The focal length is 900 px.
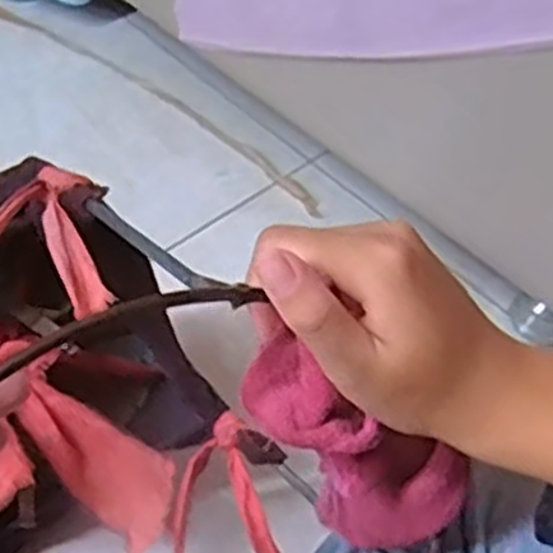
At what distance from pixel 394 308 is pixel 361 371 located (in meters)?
0.025

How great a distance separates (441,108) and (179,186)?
0.247 m

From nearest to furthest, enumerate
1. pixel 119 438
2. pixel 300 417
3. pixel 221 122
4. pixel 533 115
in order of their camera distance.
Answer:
pixel 300 417 → pixel 119 438 → pixel 533 115 → pixel 221 122

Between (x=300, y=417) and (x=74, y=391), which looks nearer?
(x=300, y=417)

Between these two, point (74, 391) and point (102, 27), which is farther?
point (102, 27)

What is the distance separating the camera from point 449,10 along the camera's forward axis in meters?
0.659

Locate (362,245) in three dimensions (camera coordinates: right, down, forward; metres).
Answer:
(0.029, -0.011, 0.327)

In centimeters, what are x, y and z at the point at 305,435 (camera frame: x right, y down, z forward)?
(1.1, 6.1, 35.2)

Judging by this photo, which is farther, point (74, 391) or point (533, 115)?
point (533, 115)

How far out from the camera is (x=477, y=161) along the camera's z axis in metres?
0.716

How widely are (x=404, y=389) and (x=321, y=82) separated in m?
0.481

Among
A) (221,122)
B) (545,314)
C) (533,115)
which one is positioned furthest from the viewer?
(221,122)

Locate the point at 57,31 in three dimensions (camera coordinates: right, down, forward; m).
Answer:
(-0.229, -0.257, 0.937)

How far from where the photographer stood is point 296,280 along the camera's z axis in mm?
311

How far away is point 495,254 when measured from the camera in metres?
0.760

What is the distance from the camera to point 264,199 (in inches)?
32.71

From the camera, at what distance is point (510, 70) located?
0.654 metres

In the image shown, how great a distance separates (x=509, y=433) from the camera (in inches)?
13.52

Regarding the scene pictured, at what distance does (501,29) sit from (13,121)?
43.9 cm

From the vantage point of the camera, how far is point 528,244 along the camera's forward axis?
2.400 feet

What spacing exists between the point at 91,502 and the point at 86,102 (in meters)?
0.464

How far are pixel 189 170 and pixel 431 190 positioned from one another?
0.226 meters

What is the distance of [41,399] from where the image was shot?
541mm
